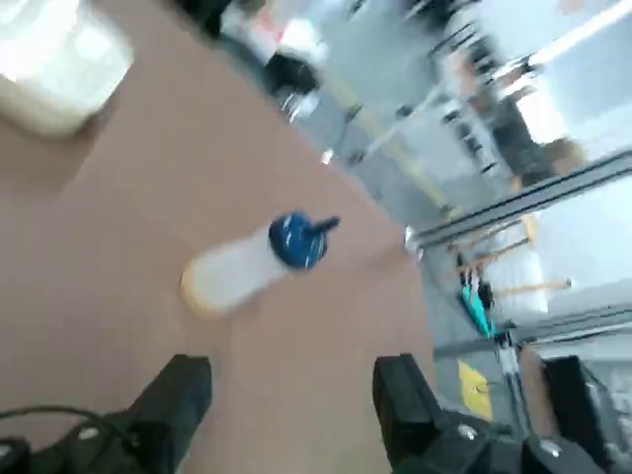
The range from the camera to the surface at (396,83) is 387 cm.
In terms of distance to the camera, between the surface at (551,271) and the surface at (589,136) the larger belongs to the surface at (589,136).
From where the picture was taken, the surface at (522,45) is about 521 cm away.
The camera is separated from the surface at (457,247) by 342 cm.
Along the optical axis, the surface at (437,235) lies beyond the surface at (233,294) by 48 cm.
The actual distance between the surface at (457,247) and the surface at (396,83) is close to 178 cm.
The Euclidean distance from the surface at (233,294) to the surface at (522,45) measures 624 cm.
